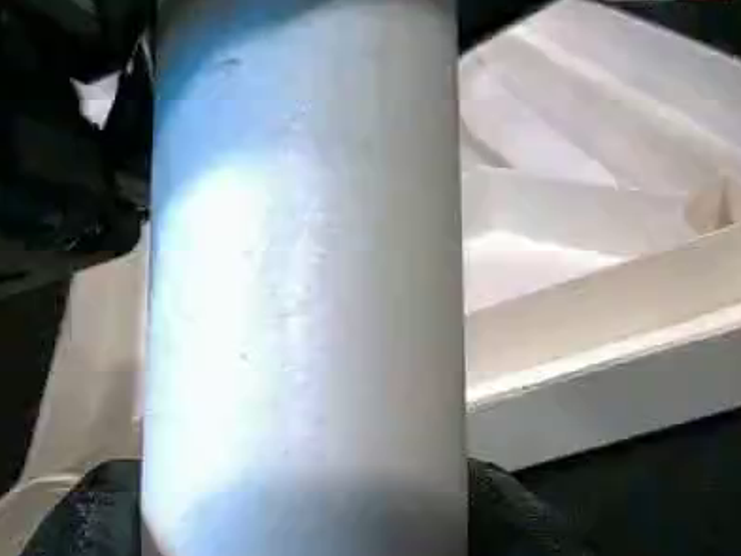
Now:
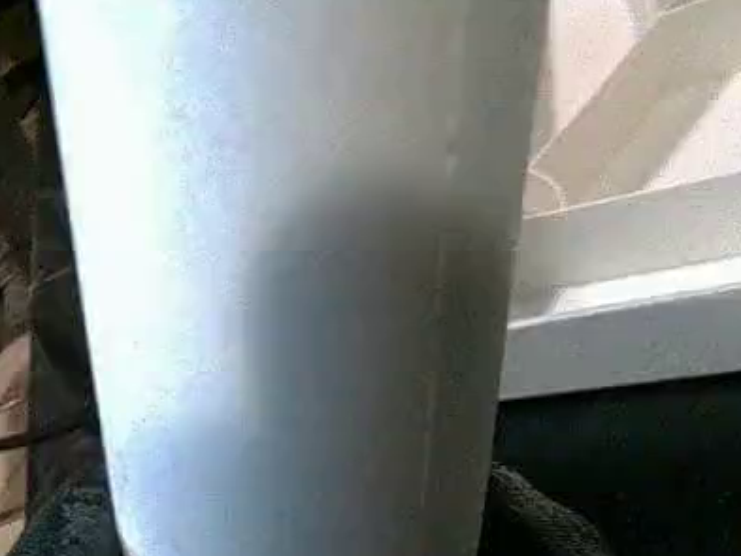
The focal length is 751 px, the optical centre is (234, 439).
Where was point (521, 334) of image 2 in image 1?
hidden
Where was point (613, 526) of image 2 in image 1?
out of view
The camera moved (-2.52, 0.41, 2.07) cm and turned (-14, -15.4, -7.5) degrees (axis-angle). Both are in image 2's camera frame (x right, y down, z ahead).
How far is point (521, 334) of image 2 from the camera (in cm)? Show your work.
In image 1: hidden, so can't triangulate
Estimated depth: about 24.8 cm
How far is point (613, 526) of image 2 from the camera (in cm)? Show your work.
In image 1: out of view, so can't triangulate
Estimated depth: about 22.1 cm
